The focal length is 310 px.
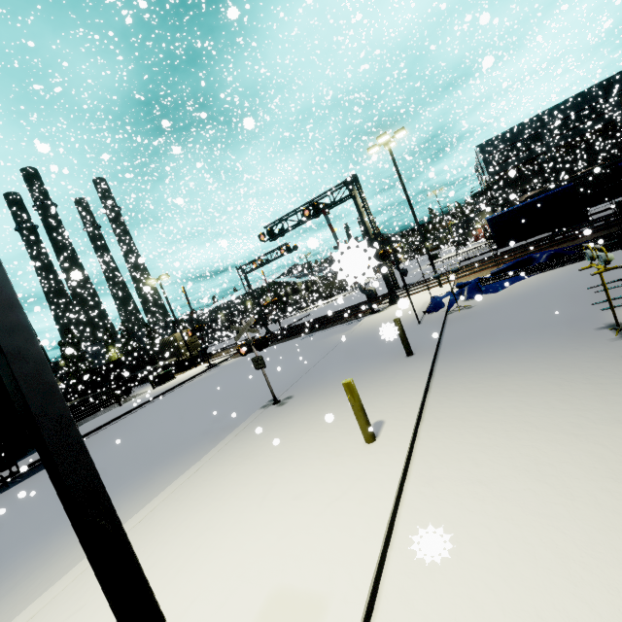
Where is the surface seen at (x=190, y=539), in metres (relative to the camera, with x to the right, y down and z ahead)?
(-1.86, 3.52, 4.79)

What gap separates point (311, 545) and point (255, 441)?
3992 millimetres

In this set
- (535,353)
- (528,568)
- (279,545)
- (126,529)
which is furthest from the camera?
(535,353)

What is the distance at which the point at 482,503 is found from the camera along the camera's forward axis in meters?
3.57

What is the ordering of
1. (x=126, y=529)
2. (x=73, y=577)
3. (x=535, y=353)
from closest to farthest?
(x=73, y=577) → (x=126, y=529) → (x=535, y=353)

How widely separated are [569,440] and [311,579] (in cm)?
357

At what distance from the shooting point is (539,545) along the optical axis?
9.49 feet

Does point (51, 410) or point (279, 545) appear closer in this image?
point (51, 410)

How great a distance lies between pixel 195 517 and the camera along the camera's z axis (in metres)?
5.31

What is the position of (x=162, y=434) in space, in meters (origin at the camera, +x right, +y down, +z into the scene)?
(-5.98, 5.00, 12.55)

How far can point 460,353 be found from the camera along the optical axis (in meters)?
8.30

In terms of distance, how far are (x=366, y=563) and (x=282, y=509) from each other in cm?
174

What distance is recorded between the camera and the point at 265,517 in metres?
4.59

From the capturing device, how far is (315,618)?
2.90 metres

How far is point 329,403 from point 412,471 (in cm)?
358

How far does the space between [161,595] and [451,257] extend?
49.5 m

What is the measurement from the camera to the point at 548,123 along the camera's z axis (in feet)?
153

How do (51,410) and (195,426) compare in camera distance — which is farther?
(195,426)

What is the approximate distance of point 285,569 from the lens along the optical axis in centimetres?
357

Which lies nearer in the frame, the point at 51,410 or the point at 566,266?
the point at 51,410

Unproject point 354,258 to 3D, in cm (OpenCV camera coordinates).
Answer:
(15, -18, 106)

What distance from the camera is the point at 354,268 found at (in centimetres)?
106

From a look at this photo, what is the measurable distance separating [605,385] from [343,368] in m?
6.84
